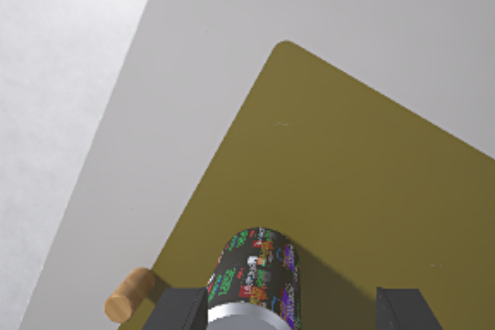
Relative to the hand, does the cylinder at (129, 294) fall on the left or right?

left

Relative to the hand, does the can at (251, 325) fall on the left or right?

left

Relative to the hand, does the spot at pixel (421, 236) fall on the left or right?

right

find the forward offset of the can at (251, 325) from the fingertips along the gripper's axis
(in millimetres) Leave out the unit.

54

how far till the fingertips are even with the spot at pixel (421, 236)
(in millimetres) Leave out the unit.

174

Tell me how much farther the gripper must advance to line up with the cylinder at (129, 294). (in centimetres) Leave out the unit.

13.5

